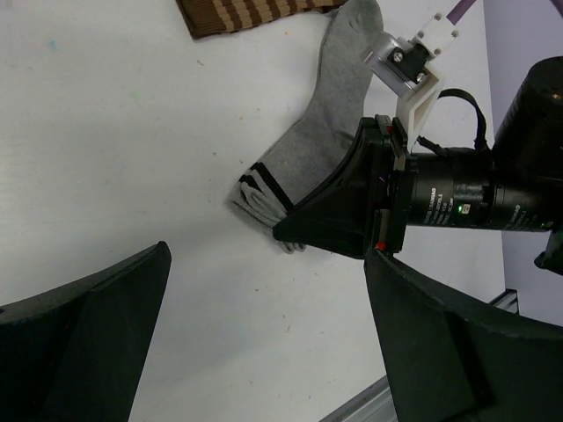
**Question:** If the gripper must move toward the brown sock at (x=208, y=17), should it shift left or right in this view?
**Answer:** left

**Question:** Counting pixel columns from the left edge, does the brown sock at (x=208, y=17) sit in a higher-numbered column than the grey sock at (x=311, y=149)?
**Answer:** no

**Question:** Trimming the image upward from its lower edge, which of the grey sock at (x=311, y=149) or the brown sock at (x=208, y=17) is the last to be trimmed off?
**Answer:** the brown sock

